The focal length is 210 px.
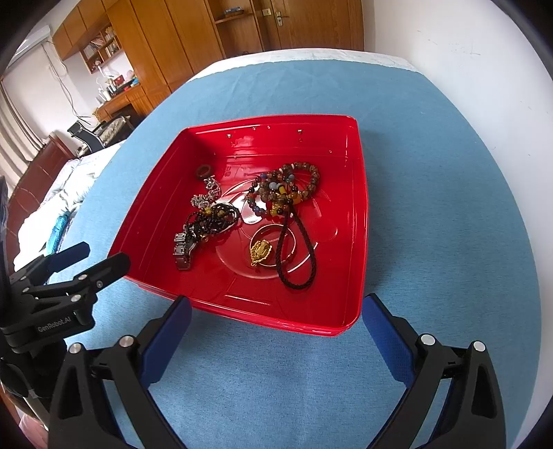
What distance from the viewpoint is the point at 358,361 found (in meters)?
0.146

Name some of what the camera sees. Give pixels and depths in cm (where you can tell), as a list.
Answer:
- coloured bead bracelet [287, 190]
- brown ring [205, 171]
- gold pendant [260, 252]: 20.3 cm

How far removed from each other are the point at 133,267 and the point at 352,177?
0.925ft

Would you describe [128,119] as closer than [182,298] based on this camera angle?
No

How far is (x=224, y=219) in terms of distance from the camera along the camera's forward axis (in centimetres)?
23.2

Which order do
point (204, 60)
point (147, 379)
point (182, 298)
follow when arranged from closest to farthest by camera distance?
point (147, 379)
point (182, 298)
point (204, 60)

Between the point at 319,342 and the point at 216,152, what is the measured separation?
28.6 cm

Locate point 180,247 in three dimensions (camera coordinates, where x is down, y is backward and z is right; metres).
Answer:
(0.014, -0.215, -0.104)

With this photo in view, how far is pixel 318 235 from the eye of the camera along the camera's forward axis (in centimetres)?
21.3

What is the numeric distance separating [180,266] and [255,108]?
1.118ft

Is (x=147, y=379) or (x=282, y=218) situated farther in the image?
(x=282, y=218)

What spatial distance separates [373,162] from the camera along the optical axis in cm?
25.1

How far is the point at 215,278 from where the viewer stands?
20.7cm

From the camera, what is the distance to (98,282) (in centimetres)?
9.9

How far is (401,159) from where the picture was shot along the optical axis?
24.8 centimetres

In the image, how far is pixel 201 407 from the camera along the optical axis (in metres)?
0.141

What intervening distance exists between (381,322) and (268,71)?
69.9 cm

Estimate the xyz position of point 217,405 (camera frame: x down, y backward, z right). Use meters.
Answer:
(0.155, -0.141, -0.053)
